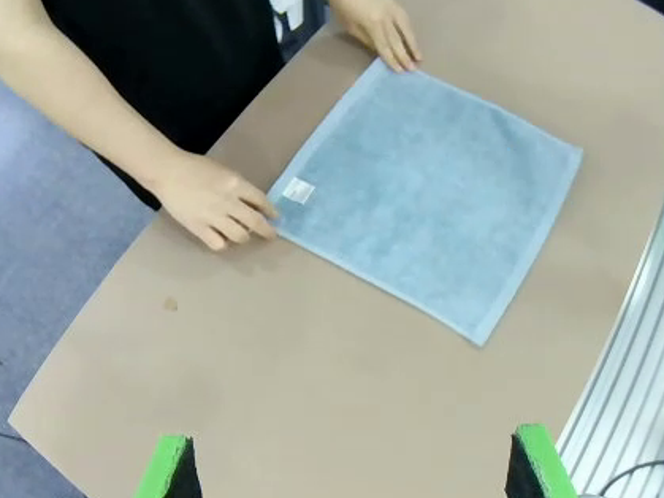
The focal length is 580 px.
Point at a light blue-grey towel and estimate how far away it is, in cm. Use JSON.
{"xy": [423, 189], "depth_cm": 76.9}
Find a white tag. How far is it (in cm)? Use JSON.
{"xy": [297, 191], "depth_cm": 76.6}
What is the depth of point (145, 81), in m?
0.700
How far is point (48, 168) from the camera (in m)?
1.818
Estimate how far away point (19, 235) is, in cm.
173.1
